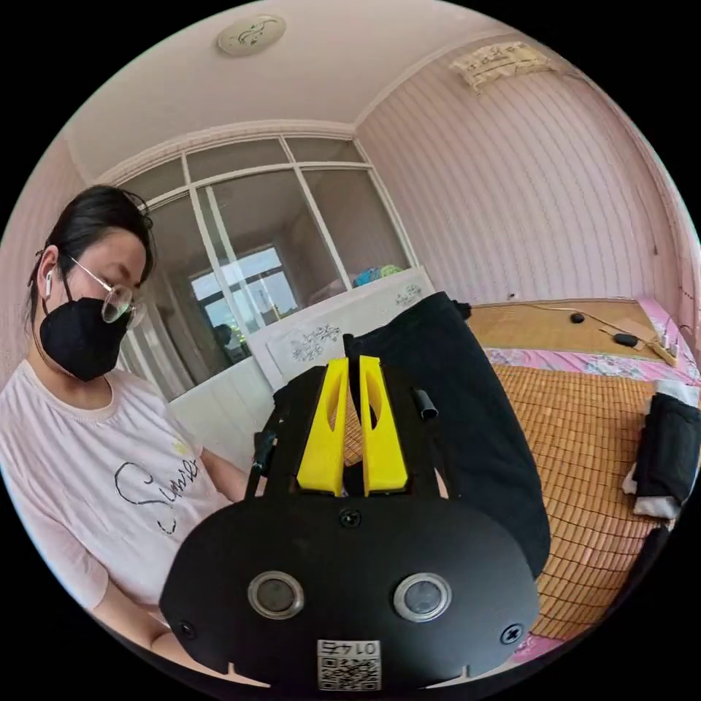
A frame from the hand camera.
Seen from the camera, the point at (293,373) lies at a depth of 52in.
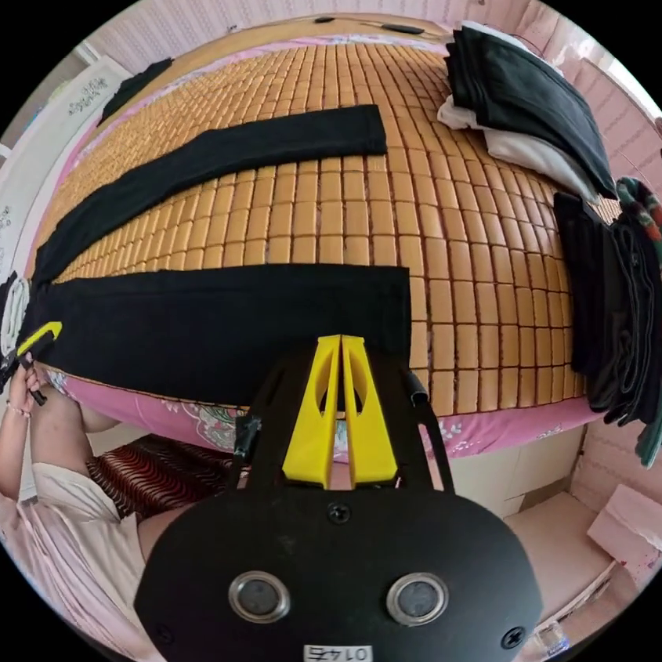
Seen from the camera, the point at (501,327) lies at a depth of 6in.
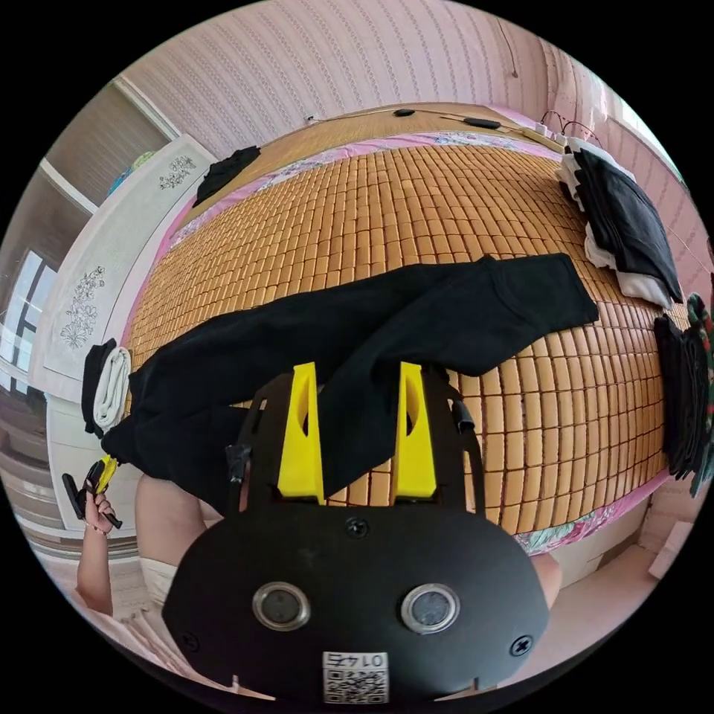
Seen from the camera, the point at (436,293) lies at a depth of 8in.
